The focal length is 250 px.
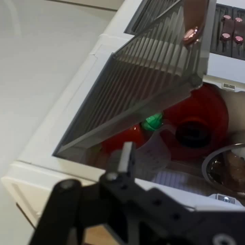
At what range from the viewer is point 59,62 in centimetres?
94.7

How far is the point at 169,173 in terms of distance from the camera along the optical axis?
0.592m

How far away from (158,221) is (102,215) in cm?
4.1

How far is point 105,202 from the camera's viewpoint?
0.113 meters

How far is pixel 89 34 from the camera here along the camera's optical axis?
1056 mm

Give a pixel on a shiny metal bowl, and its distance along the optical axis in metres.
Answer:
(244, 145), 0.440 metres

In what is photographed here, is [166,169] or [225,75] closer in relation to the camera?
[225,75]

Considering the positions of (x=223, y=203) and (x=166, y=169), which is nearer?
(x=223, y=203)

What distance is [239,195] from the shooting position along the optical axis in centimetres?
52.1

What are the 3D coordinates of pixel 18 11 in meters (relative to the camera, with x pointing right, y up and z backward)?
(-0.443, 0.481, -1.154)

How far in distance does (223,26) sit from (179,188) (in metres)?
0.366

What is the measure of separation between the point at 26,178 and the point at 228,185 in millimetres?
423

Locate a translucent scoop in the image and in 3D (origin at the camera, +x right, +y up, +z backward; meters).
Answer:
(155,153), at (0.070, -0.065, -0.522)

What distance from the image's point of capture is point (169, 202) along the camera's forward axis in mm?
90

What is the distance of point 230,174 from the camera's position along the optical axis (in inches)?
20.30

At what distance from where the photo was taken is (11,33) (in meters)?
1.052

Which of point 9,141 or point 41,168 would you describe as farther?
point 9,141

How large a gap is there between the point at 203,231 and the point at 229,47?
43.6 cm

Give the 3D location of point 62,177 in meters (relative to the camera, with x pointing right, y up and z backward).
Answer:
(-0.063, -0.059, -0.281)

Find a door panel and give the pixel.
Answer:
(148, 78)
